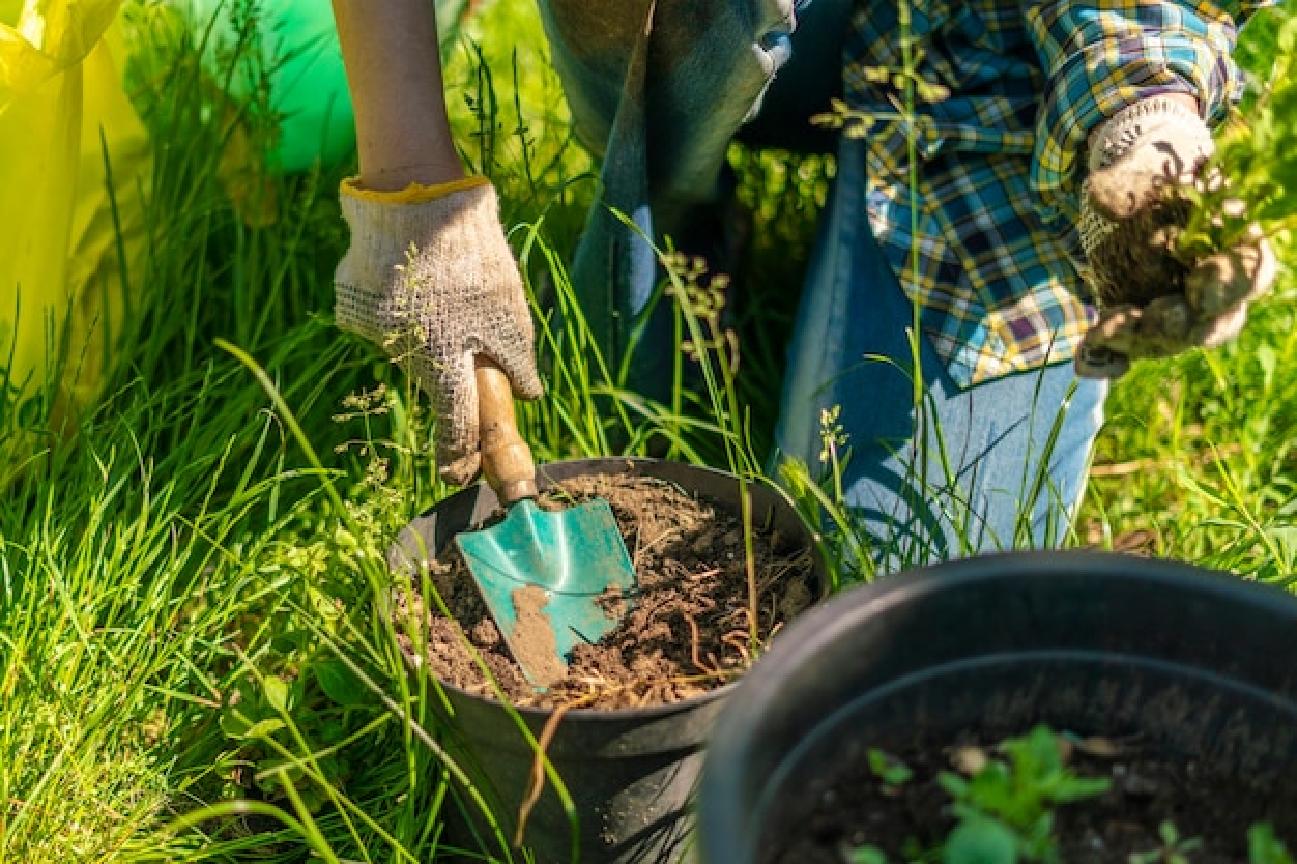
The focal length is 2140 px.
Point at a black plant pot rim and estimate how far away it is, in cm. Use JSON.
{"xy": [587, 469], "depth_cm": 136.0}
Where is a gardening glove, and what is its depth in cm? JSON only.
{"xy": [438, 299], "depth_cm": 126.7}
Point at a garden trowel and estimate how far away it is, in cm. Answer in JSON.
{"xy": [539, 552], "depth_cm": 129.3}
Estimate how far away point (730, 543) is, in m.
1.303
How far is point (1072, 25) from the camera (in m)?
1.357
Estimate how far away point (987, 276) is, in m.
1.470
